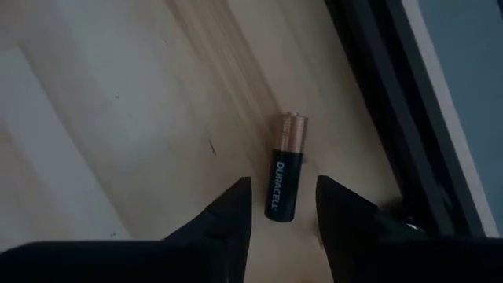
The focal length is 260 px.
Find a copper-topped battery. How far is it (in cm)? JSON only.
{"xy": [288, 142], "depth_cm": 11.5}
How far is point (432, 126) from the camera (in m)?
0.107
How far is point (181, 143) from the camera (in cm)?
11.9
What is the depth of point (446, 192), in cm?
11.2
